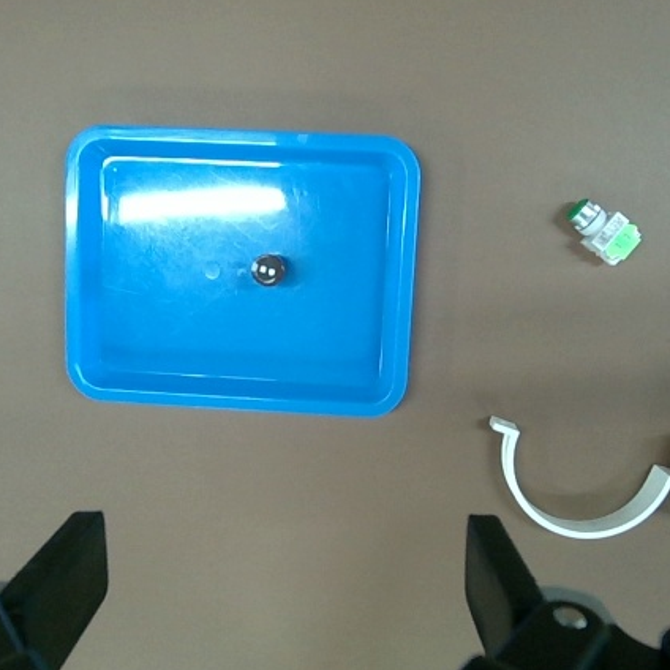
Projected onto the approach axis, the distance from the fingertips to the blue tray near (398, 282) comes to 42.2 centimeters.
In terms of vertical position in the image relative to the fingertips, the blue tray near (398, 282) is further up.
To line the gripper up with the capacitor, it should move 4.1 centimeters to the left and 7.3 centimeters up.
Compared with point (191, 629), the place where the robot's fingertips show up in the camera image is higher.
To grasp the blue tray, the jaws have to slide right.
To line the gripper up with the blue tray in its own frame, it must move 6.0 centimeters up.
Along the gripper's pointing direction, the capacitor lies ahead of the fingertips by 40.7 centimeters.
